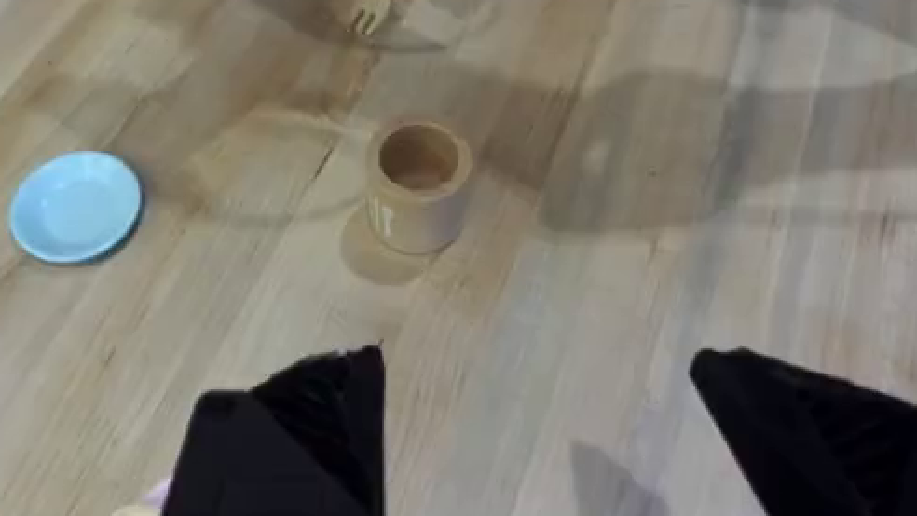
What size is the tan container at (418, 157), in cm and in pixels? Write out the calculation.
Actual size ≈ 7.3 cm
Edges: (419, 122), (419, 252)
Size in pixels = 252 - 122 = 130 px
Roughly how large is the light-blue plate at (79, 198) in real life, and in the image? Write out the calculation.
Actual size ≈ 7.9 cm
Edges: (10, 207), (140, 207)
Size in pixels = 140 - 10 = 130 px
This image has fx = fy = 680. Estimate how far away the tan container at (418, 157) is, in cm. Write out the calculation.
Depth = focal length · actual size / size in pixels = 680 · 7.3 / 130 = 38.2 cm
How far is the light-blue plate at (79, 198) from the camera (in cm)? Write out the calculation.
Depth = focal length · actual size / size in pixels = 680 · 7.9 / 130 = 41.3 cm
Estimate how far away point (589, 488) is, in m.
0.348
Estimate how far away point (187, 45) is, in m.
0.483
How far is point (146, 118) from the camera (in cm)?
45.6
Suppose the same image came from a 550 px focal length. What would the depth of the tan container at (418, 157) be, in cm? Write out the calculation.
Depth = focal length · actual size / size in pixels = 550 · 7.3 / 130 = 30.9 cm
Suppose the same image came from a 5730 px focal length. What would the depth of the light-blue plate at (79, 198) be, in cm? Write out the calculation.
Depth = focal length · actual size / size in pixels = 5730 · 7.9 / 130 = 348.2 cm
